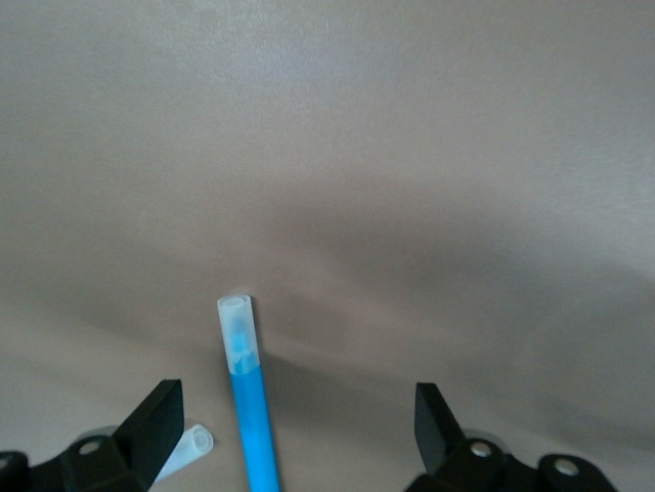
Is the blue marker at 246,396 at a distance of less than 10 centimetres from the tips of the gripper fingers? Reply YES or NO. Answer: YES
